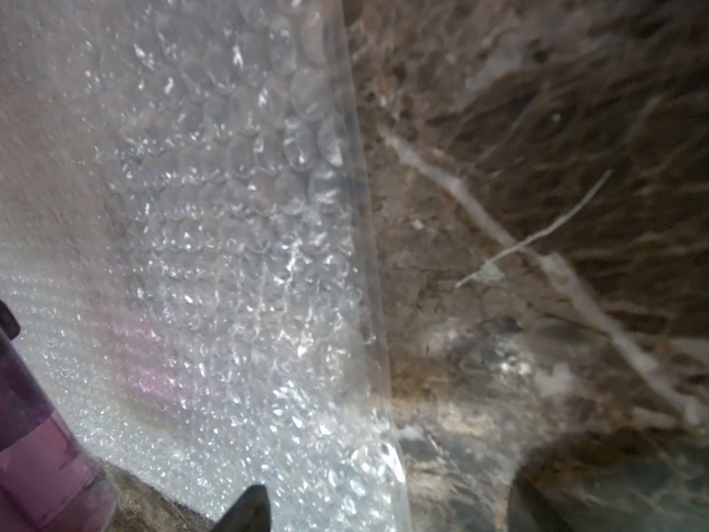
Input: Relative to where the hand is now, is the bubble wrap at pixel 123,106 left or right?
Output: left
Input: How far into the scene is the bubble wrap at pixel 123,106, counting from the camera? Answer in metres. Number only.
Output: 0.118
